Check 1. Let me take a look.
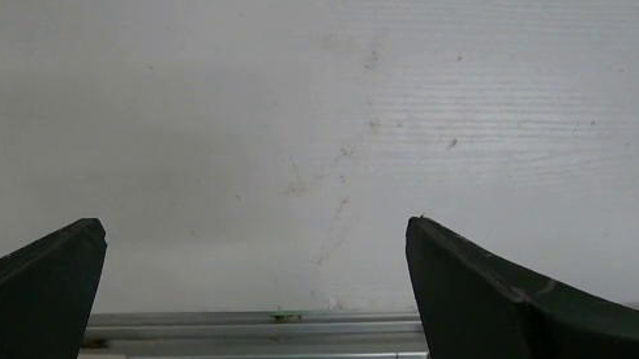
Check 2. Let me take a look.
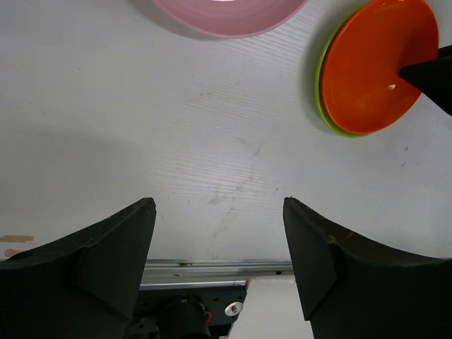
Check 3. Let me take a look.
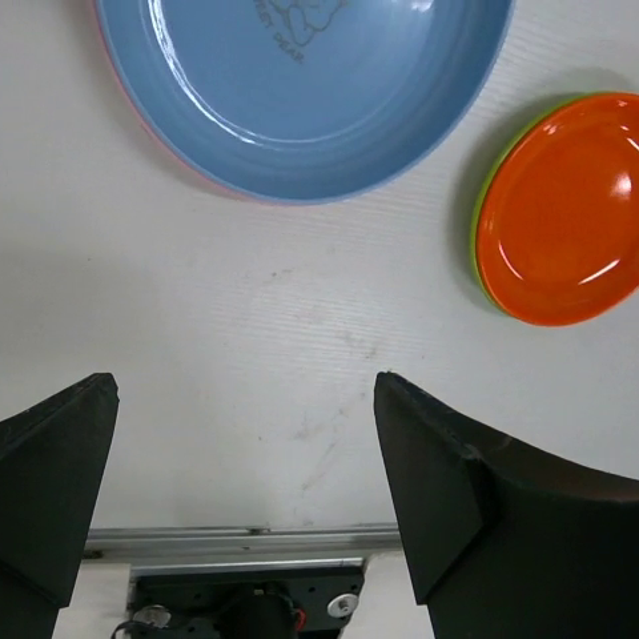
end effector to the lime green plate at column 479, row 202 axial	17.7 cm
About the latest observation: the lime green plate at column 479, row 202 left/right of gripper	Right
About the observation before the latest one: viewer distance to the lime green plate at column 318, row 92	30.9 cm
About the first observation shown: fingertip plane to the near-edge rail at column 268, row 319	5.1 cm
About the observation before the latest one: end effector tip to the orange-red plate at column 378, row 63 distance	29.4 cm
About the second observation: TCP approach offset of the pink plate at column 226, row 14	18.8 cm
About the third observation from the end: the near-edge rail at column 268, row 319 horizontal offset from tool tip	Right: 0.4 cm
